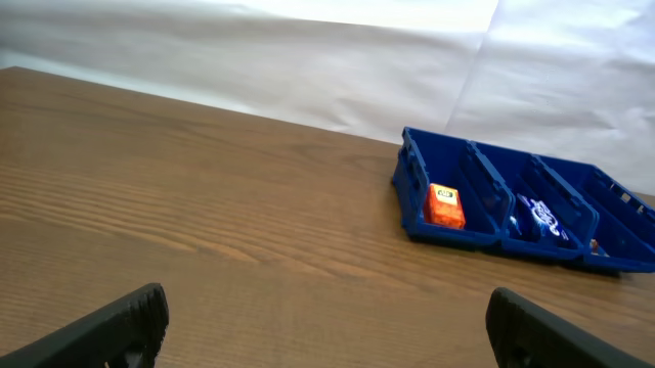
Q: please estimate depth for the spot at pixel (322, 94)
(in inches)
A: 22.7 in
Q: What's the spatial distance between the spot at pixel (247, 38) and the spot at pixel (181, 242) (inches)?
A: 14.8 in
Q: Compared with the spot at pixel (181, 242), is the spot at pixel (247, 38) farther from the camera? (yes/no)
A: yes
Q: the depth at the spot at pixel (84, 165) (inches)?
A: 15.6 in
Q: Tell me the distance between the camera and the spot at pixel (383, 47). (in inches)
A: 20.8 in
Q: The spot at pixel (333, 198) — depth (inches)?
A: 17.1 in
Q: How far away from the viewer does the spot at pixel (442, 28) sit (inches)?
A: 19.9 in
